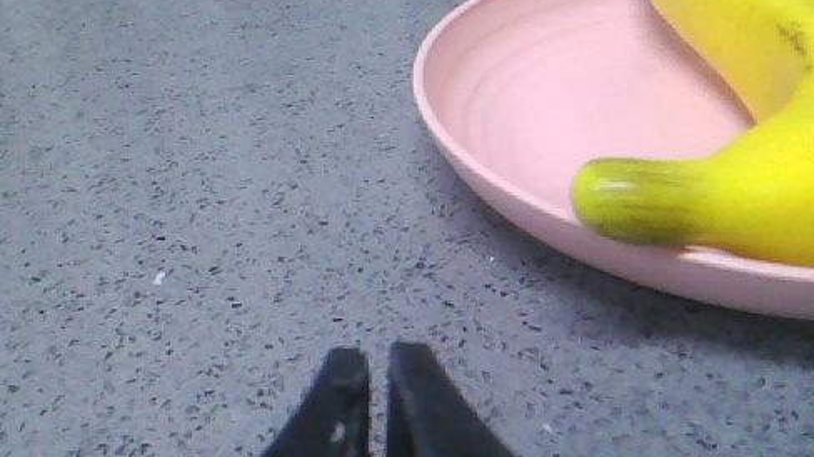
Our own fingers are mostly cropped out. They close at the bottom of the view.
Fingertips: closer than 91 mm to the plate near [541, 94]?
nope
